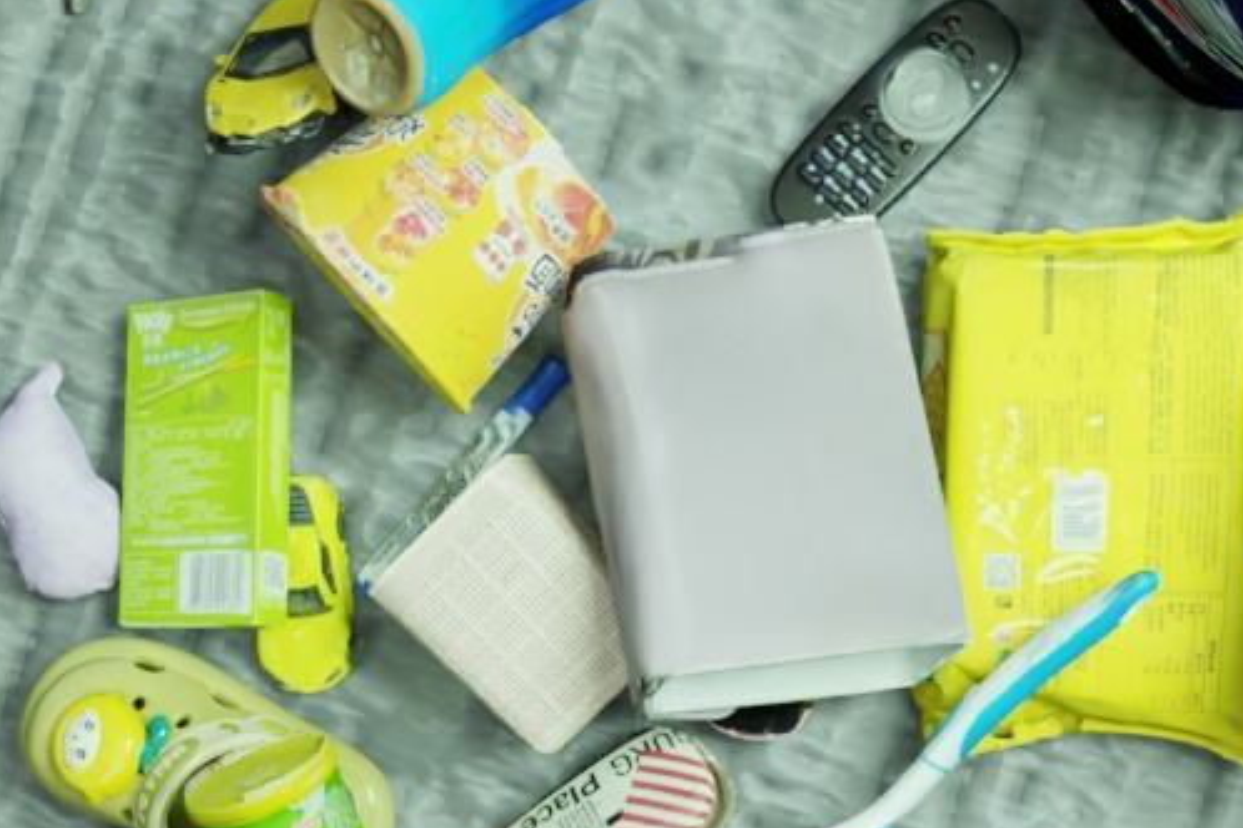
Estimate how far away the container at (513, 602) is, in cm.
104.4
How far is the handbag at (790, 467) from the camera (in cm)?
99.1
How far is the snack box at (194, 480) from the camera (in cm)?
108.0
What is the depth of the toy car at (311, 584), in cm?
109.1
